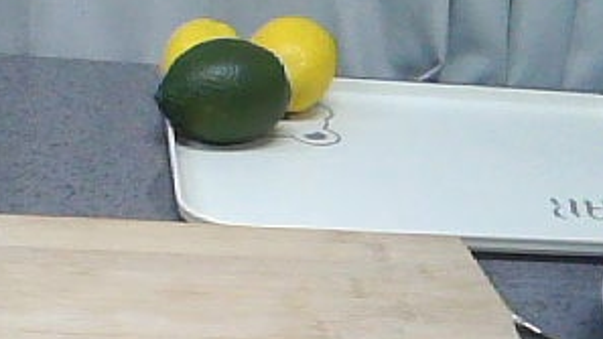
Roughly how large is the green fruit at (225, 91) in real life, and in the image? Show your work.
True size ≈ 8.5 cm
Edges: (157, 91), (289, 91)
Size in the image = 289 − 157 = 132 px
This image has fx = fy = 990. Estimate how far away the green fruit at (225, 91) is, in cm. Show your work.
Distance from the camera = focal length × true size / size in the image = 990 × 8.5 / 132 = 63.8 cm
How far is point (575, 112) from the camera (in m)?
0.78
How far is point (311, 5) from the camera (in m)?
0.80
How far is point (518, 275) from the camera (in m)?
0.54
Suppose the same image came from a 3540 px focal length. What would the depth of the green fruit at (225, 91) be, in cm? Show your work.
Distance from the camera = focal length × true size / size in the image = 3540 × 8.5 / 132 = 228.0 cm
